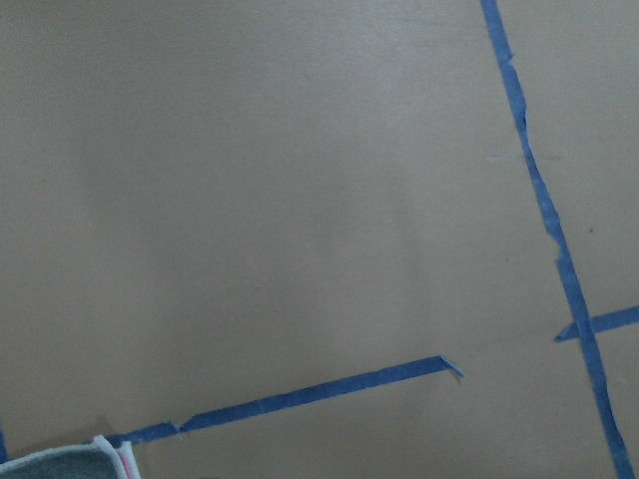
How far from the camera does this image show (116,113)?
0.327 m

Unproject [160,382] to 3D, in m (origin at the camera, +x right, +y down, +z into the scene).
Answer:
(-0.109, 0.098, 0.312)

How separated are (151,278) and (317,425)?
14.9 centimetres

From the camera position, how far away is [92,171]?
0.326m

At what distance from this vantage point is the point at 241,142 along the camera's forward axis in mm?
318

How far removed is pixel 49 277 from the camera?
32.4cm

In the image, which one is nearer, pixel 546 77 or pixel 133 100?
pixel 546 77

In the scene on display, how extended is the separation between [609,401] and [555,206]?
12.6cm

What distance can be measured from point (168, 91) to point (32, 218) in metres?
0.133

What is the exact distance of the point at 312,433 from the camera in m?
0.301

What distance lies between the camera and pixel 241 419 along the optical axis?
30.6 cm

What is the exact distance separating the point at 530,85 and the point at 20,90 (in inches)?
14.09

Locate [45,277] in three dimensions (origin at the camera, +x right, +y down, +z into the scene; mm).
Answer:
(-194, 28, 325)

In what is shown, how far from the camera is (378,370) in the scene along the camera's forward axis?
0.300 m

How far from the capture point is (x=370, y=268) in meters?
0.304

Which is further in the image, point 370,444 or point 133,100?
point 133,100

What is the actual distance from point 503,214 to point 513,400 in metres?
0.119

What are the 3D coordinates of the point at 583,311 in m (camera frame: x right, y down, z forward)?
(0.166, 0.047, 0.291)

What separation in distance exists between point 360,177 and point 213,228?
0.106 metres

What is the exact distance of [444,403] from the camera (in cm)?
29.5

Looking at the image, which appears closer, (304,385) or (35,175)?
(304,385)
